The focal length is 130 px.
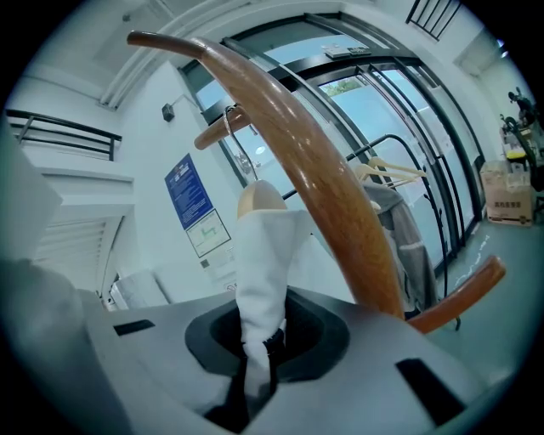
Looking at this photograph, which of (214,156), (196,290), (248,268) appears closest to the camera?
(248,268)

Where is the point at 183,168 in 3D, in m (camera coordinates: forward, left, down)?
(0.747, 0.607, -0.358)

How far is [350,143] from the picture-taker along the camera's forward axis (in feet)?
2.703

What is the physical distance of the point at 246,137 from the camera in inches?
40.73

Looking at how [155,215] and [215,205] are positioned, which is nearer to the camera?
[215,205]

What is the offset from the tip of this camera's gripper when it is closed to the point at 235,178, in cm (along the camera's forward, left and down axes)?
(80.6, 25.8, -36.4)

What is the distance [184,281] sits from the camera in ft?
2.734

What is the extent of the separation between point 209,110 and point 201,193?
36.35 inches

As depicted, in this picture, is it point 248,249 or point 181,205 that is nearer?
point 248,249

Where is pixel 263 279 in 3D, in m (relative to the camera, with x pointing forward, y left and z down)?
(0.076, 0.005, 0.037)

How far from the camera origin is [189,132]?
73.1 cm

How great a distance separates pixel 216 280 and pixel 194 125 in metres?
1.118

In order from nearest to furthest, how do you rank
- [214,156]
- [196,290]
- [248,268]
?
[248,268] < [214,156] < [196,290]

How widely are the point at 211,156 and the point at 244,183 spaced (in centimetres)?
31.2

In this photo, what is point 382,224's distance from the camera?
1.499ft

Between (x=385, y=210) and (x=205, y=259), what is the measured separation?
988mm

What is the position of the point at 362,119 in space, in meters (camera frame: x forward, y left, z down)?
(0.811, -0.798, -0.889)

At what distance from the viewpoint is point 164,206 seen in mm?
804

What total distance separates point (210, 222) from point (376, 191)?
2.789ft

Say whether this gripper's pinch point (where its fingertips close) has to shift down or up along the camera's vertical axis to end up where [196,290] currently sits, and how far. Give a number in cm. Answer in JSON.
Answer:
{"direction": "down", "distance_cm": 47.1}

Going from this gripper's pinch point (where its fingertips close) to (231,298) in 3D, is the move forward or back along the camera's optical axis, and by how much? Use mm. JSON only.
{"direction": "back", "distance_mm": 32}

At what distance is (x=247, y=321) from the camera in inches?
2.70

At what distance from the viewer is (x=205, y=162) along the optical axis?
719mm

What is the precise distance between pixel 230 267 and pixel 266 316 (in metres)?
0.742

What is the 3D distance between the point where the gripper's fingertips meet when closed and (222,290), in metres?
0.877

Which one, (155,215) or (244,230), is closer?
(244,230)

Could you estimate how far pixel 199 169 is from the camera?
2.384 feet
